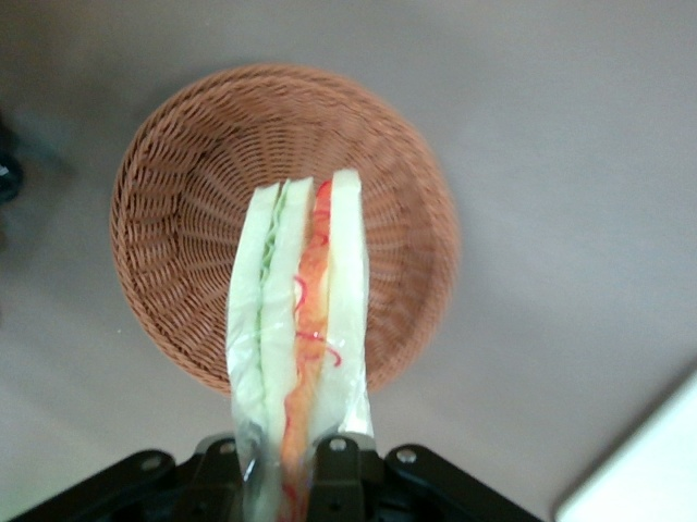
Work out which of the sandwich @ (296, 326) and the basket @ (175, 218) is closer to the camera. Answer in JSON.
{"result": "sandwich"}
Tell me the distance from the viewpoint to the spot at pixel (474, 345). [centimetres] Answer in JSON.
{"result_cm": 41.5}
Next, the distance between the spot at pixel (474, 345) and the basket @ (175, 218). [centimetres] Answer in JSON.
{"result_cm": 31.0}
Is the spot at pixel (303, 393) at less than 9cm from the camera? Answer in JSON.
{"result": false}
